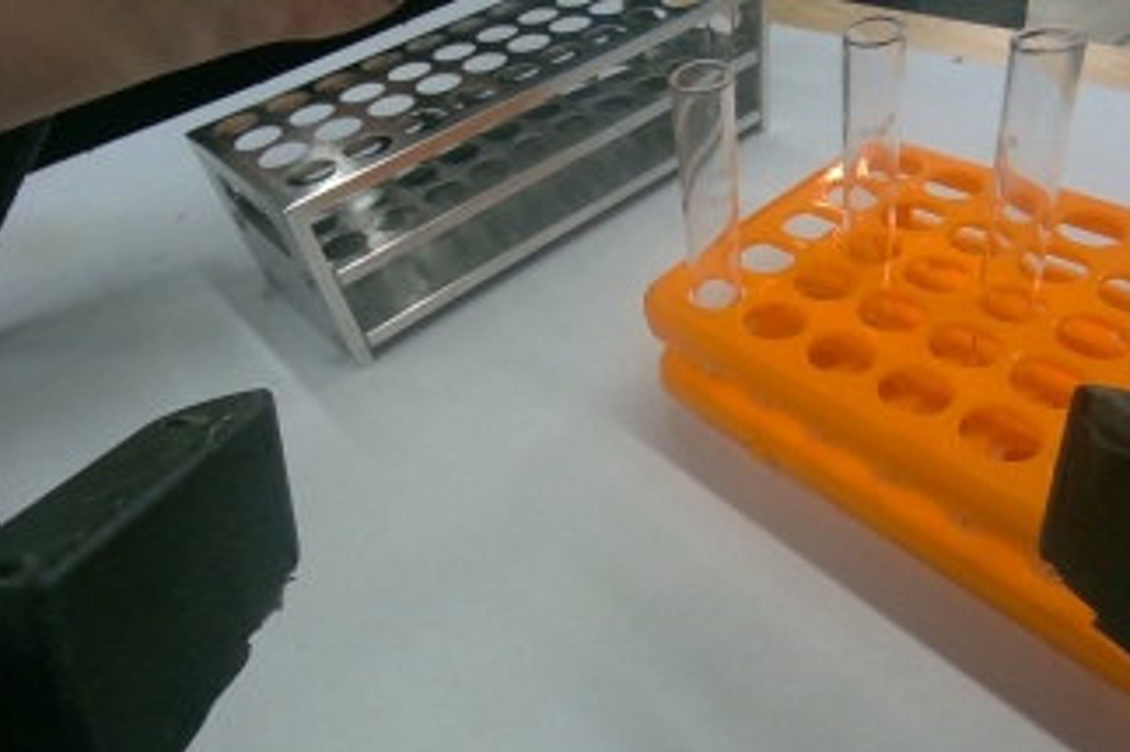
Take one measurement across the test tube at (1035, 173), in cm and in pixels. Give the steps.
True size ~ 1.5 cm
Endpoints: (995, 167), (1061, 178)
Size in the image = sqrt((1061 - 995)**2 + (178 - 167)**2) = 67 px
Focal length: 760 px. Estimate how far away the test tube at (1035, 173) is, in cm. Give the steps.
Distance = focal length * true size / size in the image = 760 * 1.5 / 67 = 17.0 cm
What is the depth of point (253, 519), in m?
0.079
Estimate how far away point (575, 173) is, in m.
0.334
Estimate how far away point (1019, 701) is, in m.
0.179
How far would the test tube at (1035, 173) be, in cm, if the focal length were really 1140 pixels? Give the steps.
Distance = focal length * true size / size in the image = 1140 * 1.5 / 67 = 25.5 cm
